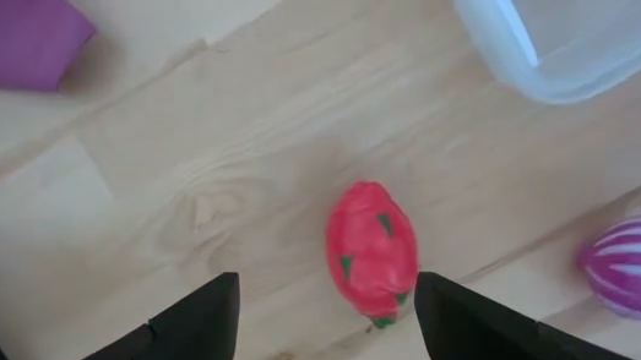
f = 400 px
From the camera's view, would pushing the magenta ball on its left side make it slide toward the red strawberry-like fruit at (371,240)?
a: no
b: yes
a

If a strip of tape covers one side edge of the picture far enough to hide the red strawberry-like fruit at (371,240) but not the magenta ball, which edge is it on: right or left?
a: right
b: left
b

